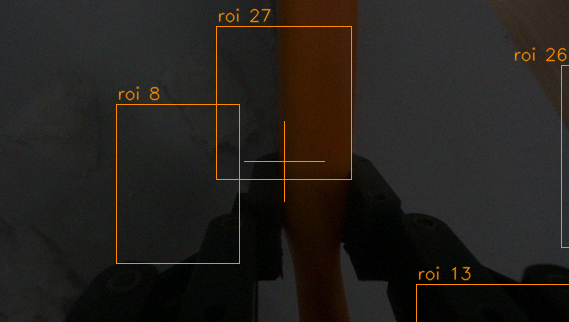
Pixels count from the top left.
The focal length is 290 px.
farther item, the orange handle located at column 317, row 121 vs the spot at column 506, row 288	The orange handle located at column 317, row 121.
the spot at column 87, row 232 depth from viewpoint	0.14 meters.
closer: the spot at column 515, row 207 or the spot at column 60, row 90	The spot at column 60, row 90.
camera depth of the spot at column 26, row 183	0.13 meters.
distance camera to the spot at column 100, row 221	0.14 meters.
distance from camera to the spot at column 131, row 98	0.14 meters.
